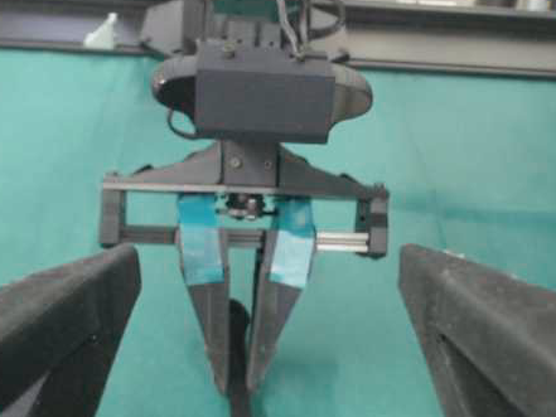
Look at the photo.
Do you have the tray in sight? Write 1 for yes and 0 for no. 0
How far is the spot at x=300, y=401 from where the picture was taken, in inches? 17.0 inches
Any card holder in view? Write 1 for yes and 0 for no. 0
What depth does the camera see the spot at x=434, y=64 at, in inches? 31.9 inches
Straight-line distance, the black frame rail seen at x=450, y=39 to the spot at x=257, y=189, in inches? 22.3 inches
